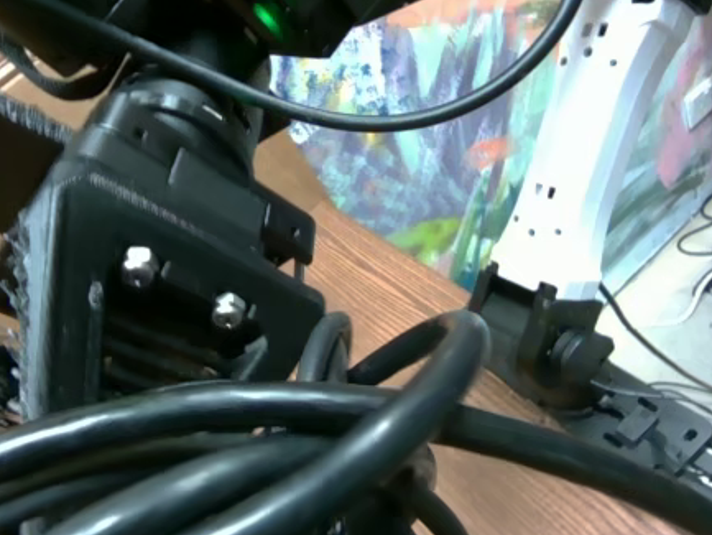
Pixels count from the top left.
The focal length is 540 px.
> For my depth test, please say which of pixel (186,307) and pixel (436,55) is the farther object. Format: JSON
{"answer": "pixel (436,55)"}
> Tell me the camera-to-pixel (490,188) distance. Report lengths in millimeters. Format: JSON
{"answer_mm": 1152}
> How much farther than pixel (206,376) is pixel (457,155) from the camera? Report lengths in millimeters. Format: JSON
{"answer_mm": 950}
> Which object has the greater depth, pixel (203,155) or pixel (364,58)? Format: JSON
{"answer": "pixel (364,58)"}
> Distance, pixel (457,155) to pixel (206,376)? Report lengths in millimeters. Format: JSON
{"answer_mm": 1008}
